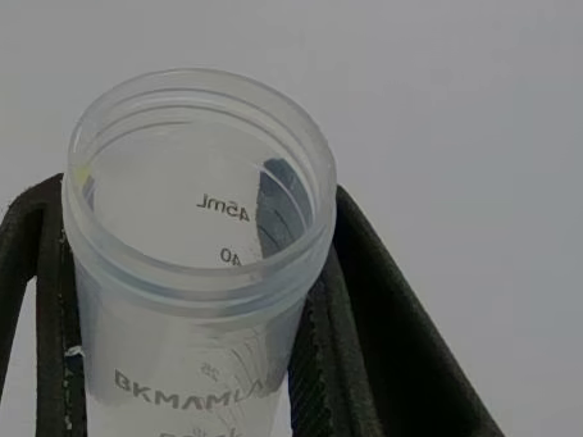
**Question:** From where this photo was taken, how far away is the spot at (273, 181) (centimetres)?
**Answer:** Depth: 15.5cm.

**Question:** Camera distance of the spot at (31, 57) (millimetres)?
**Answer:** Its depth is about 318mm.

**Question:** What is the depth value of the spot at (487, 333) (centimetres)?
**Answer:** I'd say 32.1cm.

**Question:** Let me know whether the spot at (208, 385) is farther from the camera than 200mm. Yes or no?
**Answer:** no

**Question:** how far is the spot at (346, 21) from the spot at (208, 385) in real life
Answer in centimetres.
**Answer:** The distance is about 20.9cm.

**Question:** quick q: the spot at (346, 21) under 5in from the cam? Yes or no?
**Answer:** no

